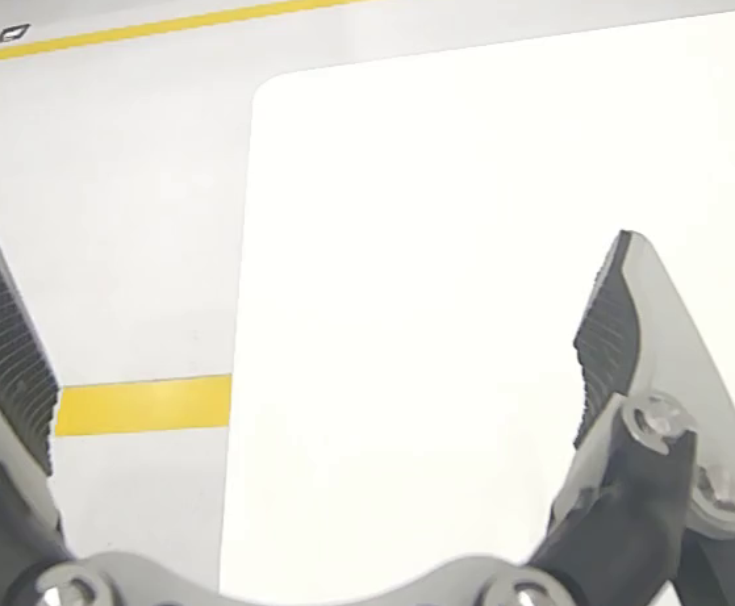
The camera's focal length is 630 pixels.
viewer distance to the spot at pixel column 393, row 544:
285 mm
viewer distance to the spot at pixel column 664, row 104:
426 mm
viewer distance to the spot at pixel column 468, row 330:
340 mm
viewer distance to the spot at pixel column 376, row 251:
376 mm
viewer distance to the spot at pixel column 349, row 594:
276 mm
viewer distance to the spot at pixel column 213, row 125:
1680 mm
